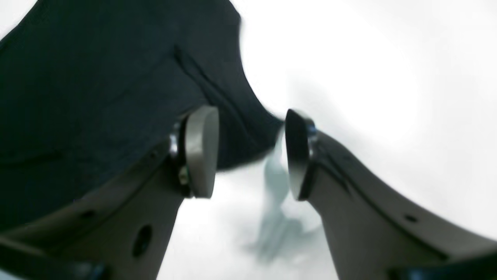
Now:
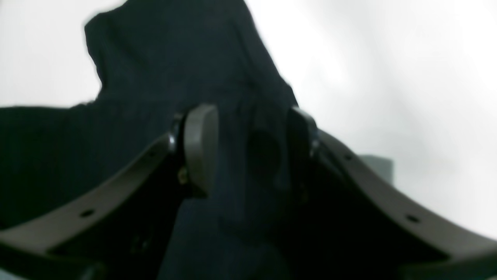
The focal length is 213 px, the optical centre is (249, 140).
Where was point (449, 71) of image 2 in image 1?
[281, 16]
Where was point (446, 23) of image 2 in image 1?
out of view
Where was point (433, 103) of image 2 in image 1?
[279, 35]
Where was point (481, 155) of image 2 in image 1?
[313, 55]
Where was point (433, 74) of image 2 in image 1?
[273, 20]
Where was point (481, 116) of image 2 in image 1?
[306, 34]
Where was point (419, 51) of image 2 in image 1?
[262, 10]
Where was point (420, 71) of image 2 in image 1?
[266, 21]
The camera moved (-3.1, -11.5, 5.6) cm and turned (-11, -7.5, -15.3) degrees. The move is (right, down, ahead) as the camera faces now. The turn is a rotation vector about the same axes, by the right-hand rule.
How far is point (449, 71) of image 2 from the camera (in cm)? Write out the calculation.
Match in image 1: (281, 16)
Lens distortion: small
Without the rotation = (281, 16) rotated by (11, 7.5, 15.3) degrees = (361, -33)
Shift in y = -33 - 71 = -104 px
Pixels from centre = -33 - 140 = -173 px
Depth = (focal length * move down - pixels from centre * move ahead) / shift = (213 * (-11.5) - (-173) * 5.6) / (-104) = (-2449.5 - (-968.8)) / (-104) = -1480.7 / (-104) = 14.2 cm
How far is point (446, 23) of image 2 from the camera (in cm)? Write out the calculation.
Match in image 1: out of view, so can't triangulate
Depth by eye ≈ 14.2 cm
